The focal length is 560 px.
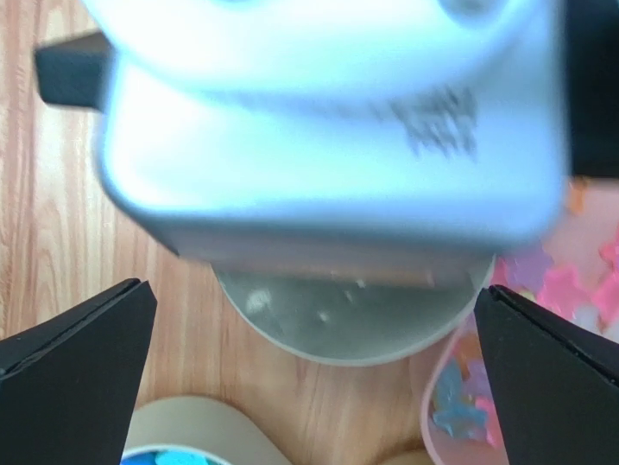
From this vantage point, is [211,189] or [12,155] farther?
[12,155]

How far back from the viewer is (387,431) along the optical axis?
245 mm

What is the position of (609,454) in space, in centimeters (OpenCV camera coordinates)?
(4.4, 3.3, 8.1)

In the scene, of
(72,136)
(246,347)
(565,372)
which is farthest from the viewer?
(246,347)

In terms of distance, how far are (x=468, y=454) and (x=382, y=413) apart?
40 mm

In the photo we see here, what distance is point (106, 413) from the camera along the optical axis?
12.1cm

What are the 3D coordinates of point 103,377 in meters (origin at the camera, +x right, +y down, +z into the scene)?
(-0.044, 0.031, 0.119)

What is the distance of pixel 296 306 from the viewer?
16.0 centimetres

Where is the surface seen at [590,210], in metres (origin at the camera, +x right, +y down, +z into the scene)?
(0.112, -0.009, 0.219)

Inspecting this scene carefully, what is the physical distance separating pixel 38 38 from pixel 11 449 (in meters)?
0.17

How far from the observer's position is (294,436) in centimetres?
24.6

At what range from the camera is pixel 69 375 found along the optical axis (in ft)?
0.34

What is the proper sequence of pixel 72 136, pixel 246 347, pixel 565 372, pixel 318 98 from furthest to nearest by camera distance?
1. pixel 246 347
2. pixel 72 136
3. pixel 565 372
4. pixel 318 98

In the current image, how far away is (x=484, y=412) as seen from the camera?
0.23 metres

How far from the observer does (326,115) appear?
44mm

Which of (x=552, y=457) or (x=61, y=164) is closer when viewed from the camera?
(x=552, y=457)

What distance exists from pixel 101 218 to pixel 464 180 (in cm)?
20.4

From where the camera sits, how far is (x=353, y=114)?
4.4cm

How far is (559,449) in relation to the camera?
0.10m

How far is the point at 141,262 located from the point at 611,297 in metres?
0.19

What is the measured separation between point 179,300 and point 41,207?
66mm

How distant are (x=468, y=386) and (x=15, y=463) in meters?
0.18

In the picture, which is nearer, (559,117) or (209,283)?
(559,117)
